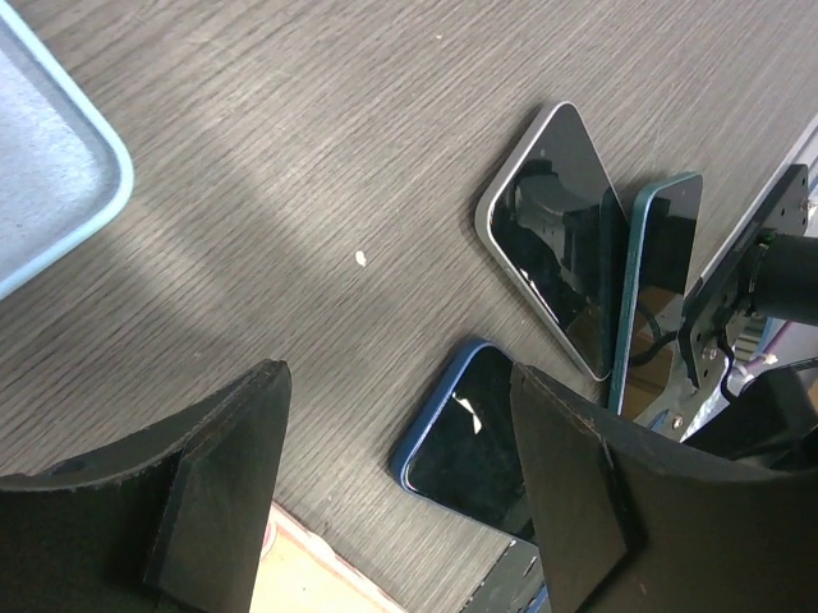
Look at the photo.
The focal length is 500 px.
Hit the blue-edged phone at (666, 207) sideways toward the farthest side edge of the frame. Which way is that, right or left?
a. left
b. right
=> a
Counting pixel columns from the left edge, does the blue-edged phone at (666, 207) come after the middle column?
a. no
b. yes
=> b
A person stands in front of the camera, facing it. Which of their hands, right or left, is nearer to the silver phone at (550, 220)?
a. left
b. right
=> a
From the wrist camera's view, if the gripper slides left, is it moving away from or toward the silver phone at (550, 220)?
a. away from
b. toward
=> a
